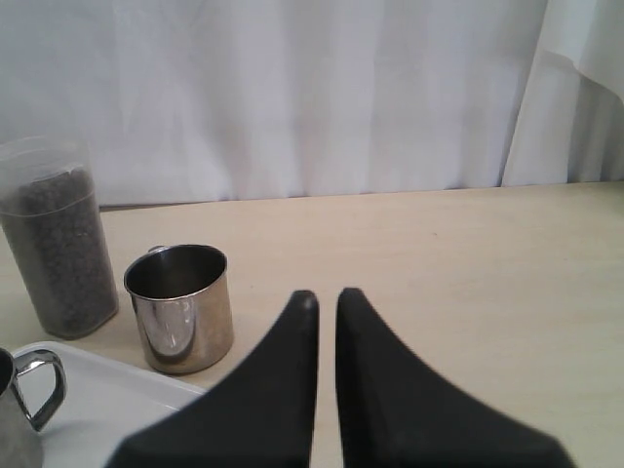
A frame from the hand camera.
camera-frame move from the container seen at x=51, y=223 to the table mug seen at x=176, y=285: 89 mm to the right, 57 mm down and 46 mm forward
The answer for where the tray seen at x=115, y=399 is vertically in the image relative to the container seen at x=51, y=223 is down.
